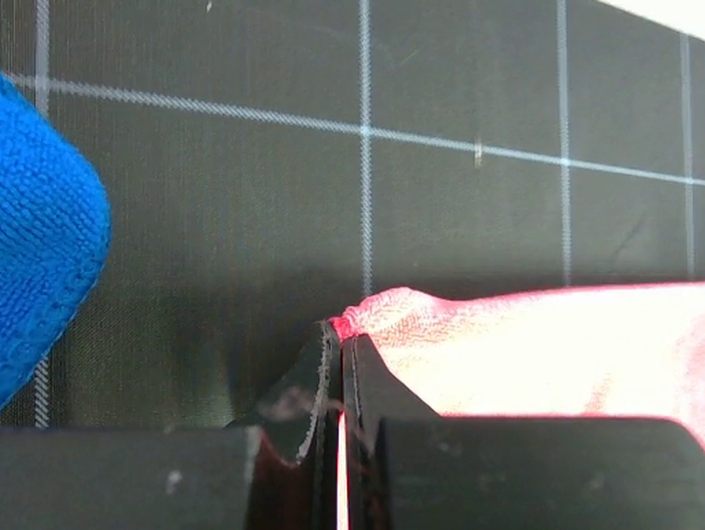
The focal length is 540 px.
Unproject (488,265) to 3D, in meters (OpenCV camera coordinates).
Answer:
(0.057, 0.000, 0.227)

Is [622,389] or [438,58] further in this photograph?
[622,389]

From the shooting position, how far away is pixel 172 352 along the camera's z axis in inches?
6.42

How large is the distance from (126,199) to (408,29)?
0.414 feet

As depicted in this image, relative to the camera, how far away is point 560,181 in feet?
0.824

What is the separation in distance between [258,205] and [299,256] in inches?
0.87

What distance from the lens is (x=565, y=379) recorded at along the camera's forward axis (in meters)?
0.235

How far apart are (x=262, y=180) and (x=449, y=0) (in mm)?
115

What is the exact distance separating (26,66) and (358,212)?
11.0cm

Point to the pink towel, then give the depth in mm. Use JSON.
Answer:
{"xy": [558, 357], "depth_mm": 232}

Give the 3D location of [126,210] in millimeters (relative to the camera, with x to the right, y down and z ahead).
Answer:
(-66, -16, 159)

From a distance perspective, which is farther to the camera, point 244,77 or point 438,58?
point 438,58

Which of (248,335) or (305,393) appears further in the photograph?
(248,335)

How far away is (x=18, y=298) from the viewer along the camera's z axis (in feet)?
0.266

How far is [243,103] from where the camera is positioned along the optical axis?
0.178m

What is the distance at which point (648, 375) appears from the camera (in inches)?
10.48

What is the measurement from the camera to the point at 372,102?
202 mm

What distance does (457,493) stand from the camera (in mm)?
32
